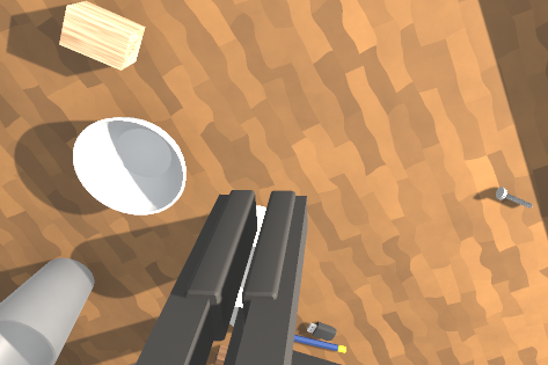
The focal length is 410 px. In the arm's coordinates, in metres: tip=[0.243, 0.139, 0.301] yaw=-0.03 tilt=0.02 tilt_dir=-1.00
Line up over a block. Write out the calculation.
Block: at (101, 35)
Spot straight below the gripper: (315, 17)
Error right in the image ≈ -0.194 m
Error up in the image ≈ -0.013 m
Image right, in the arm's axes = (cos(yaw), sin(yaw)) = (cos(-0.03), sin(-0.03)) = (1.000, -0.030)
Image up, in the arm's axes = (-sin(yaw), cos(yaw)) = (0.030, 1.000)
Move = error right × image right + error up × image up = -0.194 × (1.000, -0.030) + (-0.013) × (0.030, 1.000) = (-0.194, -0.007) m
New position = tip + move = (0.243, 0.139) + (-0.194, -0.007) = (0.049, 0.132) m
Distance to move = √((-0.194)² + (-0.007)²) = 0.194 m
Already lined up (within 0.02 m)? 0.194 ≥ 0.02, so no
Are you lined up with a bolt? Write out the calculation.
Bolt: at (504, 194)
Spot straight below the gripper: (315, 17)
Error right in the image ≈ 0.209 m
Error up in the image ≈ -0.188 m
Image right, in the arm's axes = (cos(yaw), sin(yaw)) = (cos(-0.03), sin(-0.03)) = (1.000, -0.030)
Image up, in the arm's axes = (-sin(yaw), cos(yaw)) = (0.030, 1.000)
Move = error right × image right + error up × image up = 0.209 × (1.000, -0.030) + (-0.188) × (0.030, 1.000) = (0.203, -0.194) m
New position = tip + move = (0.243, 0.139) + (0.203, -0.194) = (0.446, -0.055) m
Distance to move = √(0.203² + (-0.194)²) = 0.281 m
Lined up (within 0.02 m)? 0.281 ≥ 0.02, so no
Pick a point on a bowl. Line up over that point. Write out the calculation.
Bowl: at (130, 165)
Spot straight below the gripper: (315, 17)
Error right in the image ≈ -0.208 m
Error up in the image ≈ -0.163 m
Image right, in the arm's axes = (cos(yaw), sin(yaw)) = (cos(-0.03), sin(-0.03)) = (1.000, -0.030)
Image up, in the arm's axes = (-sin(yaw), cos(yaw)) = (0.030, 1.000)
Move = error right × image right + error up × image up = -0.208 × (1.000, -0.030) + (-0.163) × (0.030, 1.000) = (-0.213, -0.157) m
New position = tip + move = (0.243, 0.139) + (-0.213, -0.157) = (0.030, -0.018) m
Distance to move = √((-0.213)² + (-0.157)²) = 0.265 m
Already lined up (within 0.02 m)? 0.265 ≥ 0.02, so no
